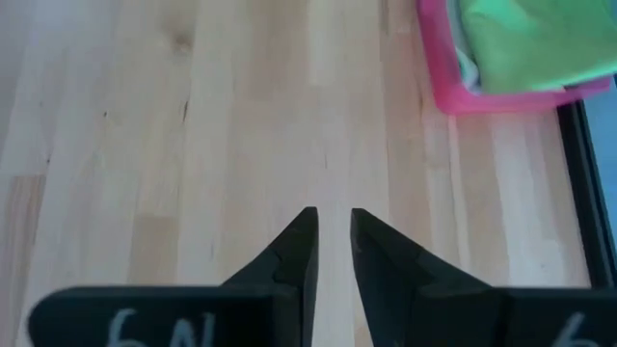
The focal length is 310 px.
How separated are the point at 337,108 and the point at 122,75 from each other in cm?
25.6

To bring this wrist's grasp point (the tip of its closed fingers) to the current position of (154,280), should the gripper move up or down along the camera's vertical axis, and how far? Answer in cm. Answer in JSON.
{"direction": "down", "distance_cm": 9.2}

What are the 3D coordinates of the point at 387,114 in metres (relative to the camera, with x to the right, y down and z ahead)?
(0.100, -0.072, 0.386)

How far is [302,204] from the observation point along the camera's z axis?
351mm

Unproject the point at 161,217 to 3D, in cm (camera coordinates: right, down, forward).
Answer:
(-15.5, 4.8, 33.2)

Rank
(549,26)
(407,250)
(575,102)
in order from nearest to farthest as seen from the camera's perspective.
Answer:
(407,250) < (549,26) < (575,102)

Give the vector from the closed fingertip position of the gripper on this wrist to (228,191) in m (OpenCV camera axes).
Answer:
(-0.097, 0.002, 0.236)

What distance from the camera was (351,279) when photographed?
0.339 metres

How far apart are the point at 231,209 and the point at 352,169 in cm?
14.5

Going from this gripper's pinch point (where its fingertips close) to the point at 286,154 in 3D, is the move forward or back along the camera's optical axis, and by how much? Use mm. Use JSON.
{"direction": "forward", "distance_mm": 252}

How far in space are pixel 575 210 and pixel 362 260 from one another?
0.435 metres

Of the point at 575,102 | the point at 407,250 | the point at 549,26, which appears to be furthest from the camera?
the point at 575,102

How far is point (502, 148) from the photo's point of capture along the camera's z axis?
15.46 inches

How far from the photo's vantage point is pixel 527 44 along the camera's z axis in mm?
351

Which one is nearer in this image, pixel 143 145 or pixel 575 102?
pixel 143 145

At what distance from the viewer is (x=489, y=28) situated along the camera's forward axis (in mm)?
357

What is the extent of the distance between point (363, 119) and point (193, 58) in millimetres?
220

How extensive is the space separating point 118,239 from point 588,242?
0.544 m

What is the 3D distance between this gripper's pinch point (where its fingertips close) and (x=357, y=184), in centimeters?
25.8

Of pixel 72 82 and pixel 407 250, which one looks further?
pixel 72 82

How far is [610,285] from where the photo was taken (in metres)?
0.358

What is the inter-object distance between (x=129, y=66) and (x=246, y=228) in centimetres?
23.7

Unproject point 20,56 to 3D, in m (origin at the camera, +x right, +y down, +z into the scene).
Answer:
(-0.327, -0.133, 0.354)

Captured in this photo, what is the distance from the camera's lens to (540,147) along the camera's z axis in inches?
15.70

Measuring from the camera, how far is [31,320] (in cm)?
3.4

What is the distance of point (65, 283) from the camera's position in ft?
1.015
